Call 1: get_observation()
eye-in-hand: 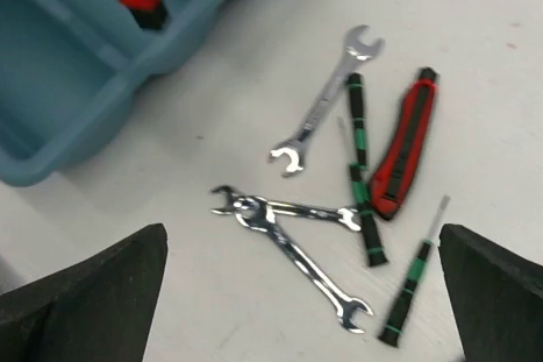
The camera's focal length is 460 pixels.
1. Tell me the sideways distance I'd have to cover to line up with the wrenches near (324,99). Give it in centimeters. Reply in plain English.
Estimate: 2.3 cm right.
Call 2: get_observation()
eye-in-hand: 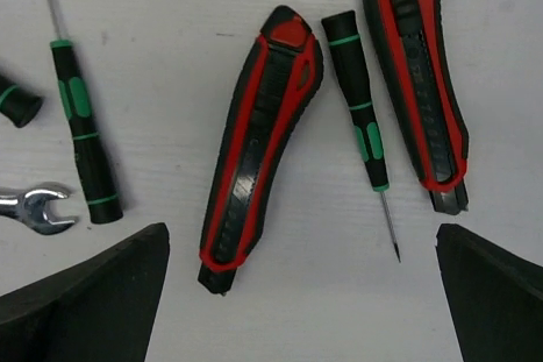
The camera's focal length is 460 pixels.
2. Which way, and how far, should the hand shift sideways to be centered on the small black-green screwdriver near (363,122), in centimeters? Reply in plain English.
That's 3.3 cm right.
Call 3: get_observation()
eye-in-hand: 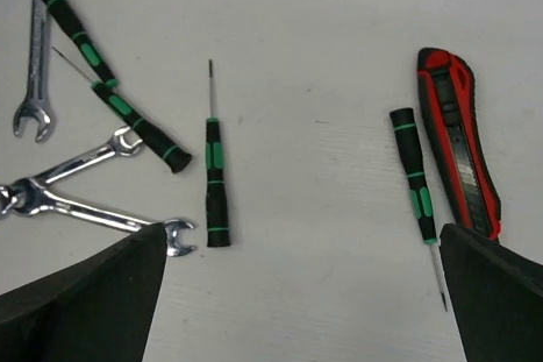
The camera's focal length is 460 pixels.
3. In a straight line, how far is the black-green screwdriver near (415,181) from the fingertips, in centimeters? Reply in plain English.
Something like 19.1 cm.
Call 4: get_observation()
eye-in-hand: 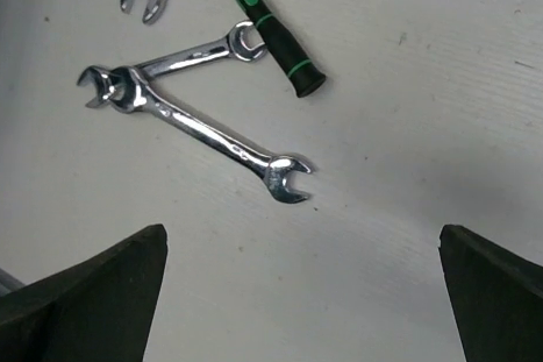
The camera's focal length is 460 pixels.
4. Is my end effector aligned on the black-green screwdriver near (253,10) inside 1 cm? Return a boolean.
false
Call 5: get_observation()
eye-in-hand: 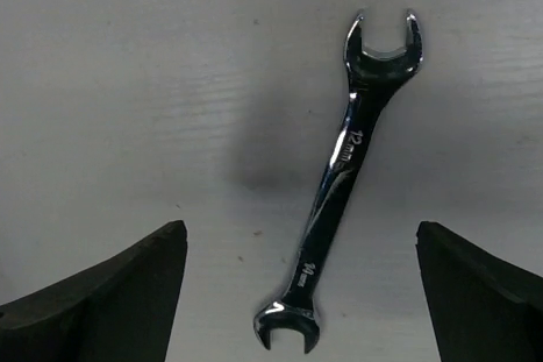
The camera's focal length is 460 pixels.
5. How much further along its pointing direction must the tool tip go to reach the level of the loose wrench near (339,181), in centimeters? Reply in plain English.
About 2.3 cm.
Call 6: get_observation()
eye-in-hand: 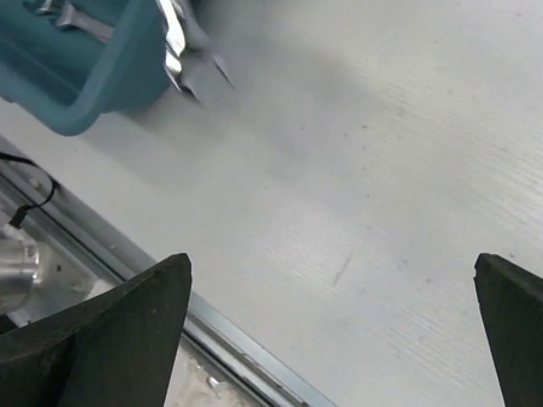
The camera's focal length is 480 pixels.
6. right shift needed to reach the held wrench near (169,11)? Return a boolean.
false
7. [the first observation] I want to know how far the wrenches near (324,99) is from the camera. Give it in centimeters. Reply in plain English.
Somewhere near 46.1 cm.
